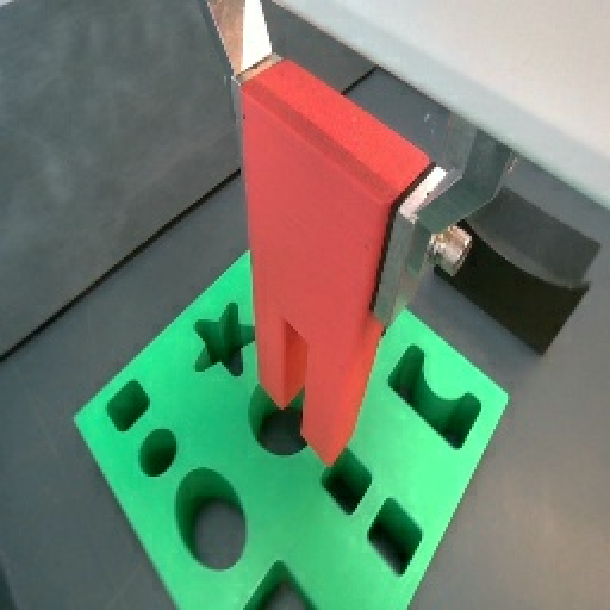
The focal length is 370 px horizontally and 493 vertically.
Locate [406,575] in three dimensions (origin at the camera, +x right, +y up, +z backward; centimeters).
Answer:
(6.5, -12.1, -22.2)

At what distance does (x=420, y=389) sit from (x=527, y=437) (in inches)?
4.11

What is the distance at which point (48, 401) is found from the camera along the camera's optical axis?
33.6 cm

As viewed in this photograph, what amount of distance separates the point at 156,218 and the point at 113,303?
0.290 feet

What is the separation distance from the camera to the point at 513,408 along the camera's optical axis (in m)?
0.325

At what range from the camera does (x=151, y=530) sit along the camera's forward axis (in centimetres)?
23.6

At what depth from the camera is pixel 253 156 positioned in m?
0.136

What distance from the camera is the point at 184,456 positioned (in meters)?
0.259

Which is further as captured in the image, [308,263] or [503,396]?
[503,396]

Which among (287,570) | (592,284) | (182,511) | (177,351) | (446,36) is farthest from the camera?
(592,284)

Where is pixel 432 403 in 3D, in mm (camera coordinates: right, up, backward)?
(104, -56, -287)

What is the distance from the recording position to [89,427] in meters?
0.270

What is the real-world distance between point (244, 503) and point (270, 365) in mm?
80

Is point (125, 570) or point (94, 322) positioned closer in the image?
point (125, 570)

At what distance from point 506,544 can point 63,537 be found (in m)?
0.333

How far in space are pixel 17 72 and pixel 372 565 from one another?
44.6 centimetres

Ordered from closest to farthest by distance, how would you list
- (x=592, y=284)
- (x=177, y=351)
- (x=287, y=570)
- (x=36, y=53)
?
(x=287, y=570)
(x=177, y=351)
(x=36, y=53)
(x=592, y=284)

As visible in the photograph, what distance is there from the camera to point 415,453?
0.257 metres

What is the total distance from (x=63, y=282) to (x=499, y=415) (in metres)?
0.408

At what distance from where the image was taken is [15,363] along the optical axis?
356 millimetres

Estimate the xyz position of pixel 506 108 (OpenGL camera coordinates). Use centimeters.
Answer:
(3.6, 2.6, -6.4)

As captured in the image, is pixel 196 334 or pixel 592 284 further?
pixel 592 284

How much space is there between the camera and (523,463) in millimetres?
302
